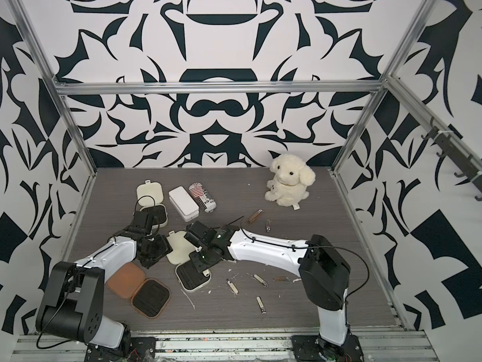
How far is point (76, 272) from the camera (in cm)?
48.4
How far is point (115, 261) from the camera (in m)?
0.561
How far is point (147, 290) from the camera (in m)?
0.857
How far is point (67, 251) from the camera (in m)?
1.023
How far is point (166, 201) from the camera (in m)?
1.096
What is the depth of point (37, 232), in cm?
87.5
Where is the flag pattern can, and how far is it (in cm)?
(197, 190), 110.3 cm
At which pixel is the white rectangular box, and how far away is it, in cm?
(178, 196), 106.4 cm
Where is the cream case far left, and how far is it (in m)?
(150, 194), 1.113 m
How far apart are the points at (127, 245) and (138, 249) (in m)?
0.063
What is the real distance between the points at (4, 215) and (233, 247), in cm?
65.1
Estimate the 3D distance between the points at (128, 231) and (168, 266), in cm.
24.9
